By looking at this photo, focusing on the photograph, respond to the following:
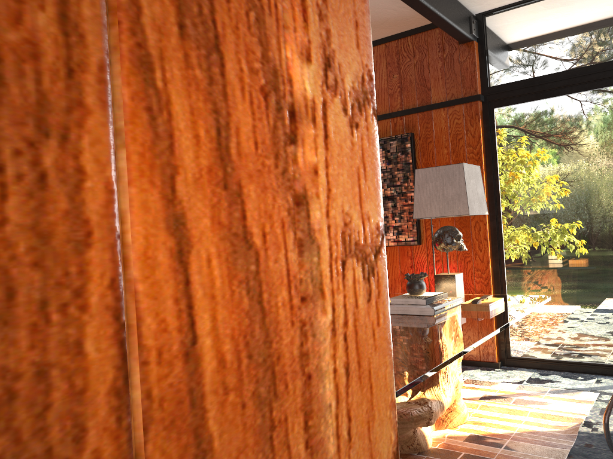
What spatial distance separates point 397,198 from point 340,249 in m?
3.99

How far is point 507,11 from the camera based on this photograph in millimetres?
3768

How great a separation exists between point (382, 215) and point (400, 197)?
396 cm

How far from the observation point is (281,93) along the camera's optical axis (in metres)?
0.20

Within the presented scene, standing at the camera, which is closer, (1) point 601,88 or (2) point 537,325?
(1) point 601,88

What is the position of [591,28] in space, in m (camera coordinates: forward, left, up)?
(3.46, -1.86, 1.31)

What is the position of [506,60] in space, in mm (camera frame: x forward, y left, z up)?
(3782, -1427, 1209)

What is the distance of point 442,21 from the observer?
11.3 feet

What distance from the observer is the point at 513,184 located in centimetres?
378

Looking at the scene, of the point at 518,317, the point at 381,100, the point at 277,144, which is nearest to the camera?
the point at 277,144

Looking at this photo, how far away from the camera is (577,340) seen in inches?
140

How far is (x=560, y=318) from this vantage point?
3.63 meters

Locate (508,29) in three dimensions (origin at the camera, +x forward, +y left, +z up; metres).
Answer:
(3.77, -1.43, 1.42)

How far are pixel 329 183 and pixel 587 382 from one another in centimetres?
371

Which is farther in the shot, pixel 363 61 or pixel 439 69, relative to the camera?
pixel 439 69

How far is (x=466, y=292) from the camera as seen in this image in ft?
12.9

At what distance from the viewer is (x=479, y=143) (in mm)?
3836

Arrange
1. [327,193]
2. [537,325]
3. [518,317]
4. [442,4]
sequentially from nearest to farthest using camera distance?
1. [327,193]
2. [518,317]
3. [442,4]
4. [537,325]

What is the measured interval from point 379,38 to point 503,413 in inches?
115

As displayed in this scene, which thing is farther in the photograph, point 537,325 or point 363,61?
point 537,325

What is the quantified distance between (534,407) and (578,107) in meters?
1.96

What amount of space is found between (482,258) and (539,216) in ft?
1.59

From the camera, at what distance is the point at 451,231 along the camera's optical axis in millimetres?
2906
